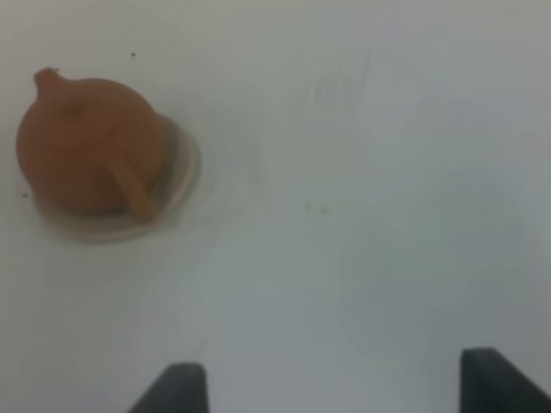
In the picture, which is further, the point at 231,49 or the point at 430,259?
the point at 231,49

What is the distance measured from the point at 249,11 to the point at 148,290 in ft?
0.881

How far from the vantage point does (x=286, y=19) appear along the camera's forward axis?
558 millimetres

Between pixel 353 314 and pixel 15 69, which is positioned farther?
pixel 15 69

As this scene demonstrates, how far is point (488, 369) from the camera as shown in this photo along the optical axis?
10.4 centimetres

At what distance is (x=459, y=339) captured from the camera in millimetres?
366

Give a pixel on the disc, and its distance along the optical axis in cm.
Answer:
(180, 164), 46.0 cm

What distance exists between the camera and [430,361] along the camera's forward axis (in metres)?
0.361

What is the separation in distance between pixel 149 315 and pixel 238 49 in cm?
23.7

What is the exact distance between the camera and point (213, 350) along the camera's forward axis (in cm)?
38.7

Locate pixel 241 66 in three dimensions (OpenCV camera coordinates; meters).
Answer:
(-0.026, -0.108, 0.531)

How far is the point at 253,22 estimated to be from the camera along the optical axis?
1.847 ft

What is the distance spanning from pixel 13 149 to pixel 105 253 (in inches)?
5.12

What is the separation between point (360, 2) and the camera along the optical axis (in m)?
0.555

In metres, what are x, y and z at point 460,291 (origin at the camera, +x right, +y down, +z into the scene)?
(0.104, 0.048, 0.383)

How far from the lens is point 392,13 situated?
0.540 meters

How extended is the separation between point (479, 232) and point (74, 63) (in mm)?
352
